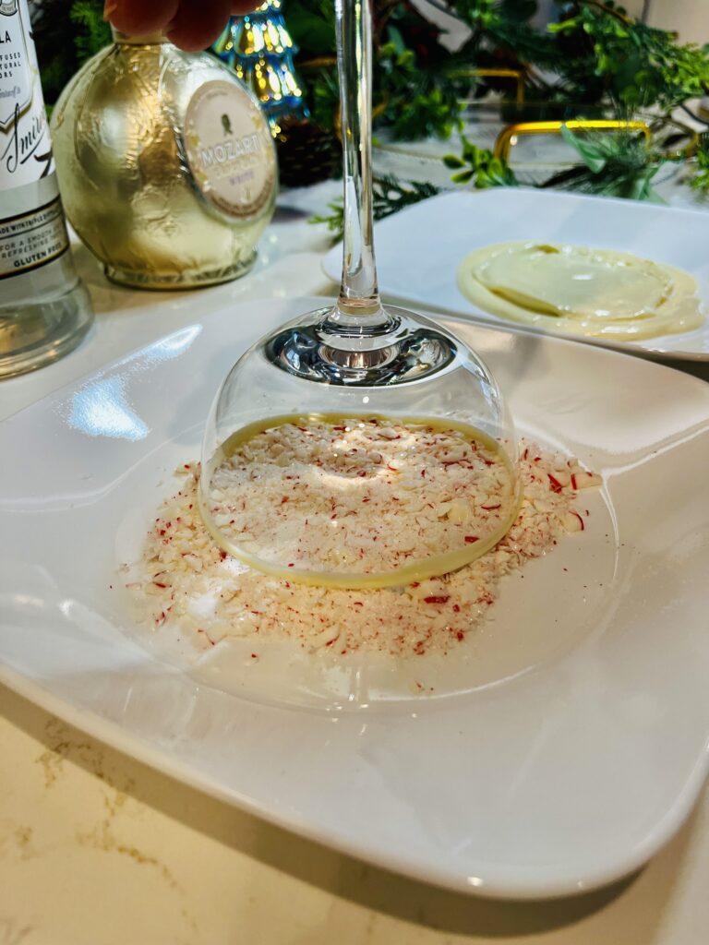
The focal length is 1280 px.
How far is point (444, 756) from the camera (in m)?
0.408
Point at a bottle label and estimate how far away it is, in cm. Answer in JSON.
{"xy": [230, 149], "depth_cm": 65.5}
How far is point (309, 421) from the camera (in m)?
0.518
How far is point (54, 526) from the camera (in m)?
0.489
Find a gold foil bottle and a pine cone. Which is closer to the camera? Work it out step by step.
Gold foil bottle: pixel (163, 165), depth ≈ 63.0 cm
Pine cone: pixel (306, 153), depth ≈ 84.2 cm
Compare the depths: 63.0 < 84.2
Closer to the camera: gold foil bottle
